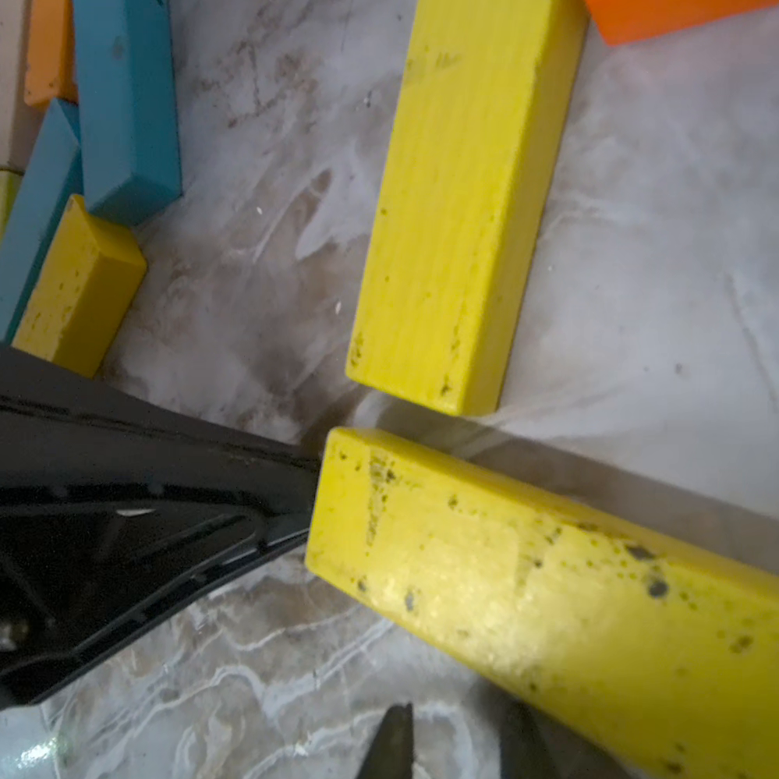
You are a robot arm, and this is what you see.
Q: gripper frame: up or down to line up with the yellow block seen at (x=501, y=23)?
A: Move up.
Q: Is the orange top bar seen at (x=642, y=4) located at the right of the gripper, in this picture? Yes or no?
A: Yes.
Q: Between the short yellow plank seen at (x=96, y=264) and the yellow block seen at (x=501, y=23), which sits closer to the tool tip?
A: Closer one's the yellow block.
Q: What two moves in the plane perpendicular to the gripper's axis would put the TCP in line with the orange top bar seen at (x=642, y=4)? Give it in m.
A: It's 0.03 metres right and 0.11 metres up.
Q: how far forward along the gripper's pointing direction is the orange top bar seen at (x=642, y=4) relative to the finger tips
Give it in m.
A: About 0.04 metres.
